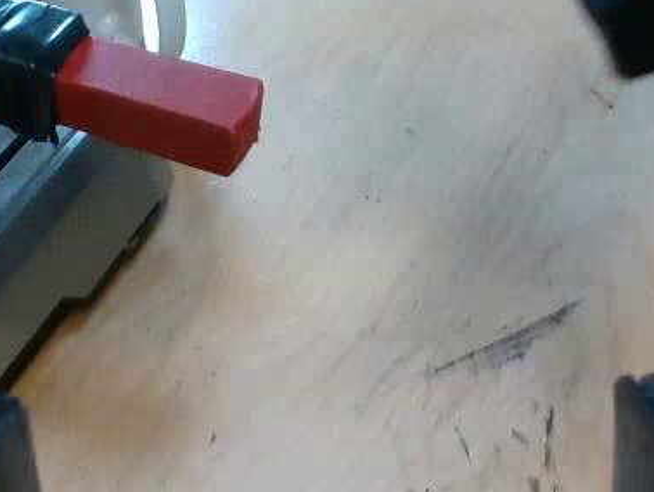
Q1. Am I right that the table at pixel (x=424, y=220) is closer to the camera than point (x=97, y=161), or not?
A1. no

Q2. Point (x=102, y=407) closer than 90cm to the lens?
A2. yes

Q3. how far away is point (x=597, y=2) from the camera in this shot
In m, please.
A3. 0.195

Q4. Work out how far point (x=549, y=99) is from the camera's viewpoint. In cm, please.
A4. 49.5

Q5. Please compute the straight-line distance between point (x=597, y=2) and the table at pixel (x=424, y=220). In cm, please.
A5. 24.3

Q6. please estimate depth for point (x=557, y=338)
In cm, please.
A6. 39.5

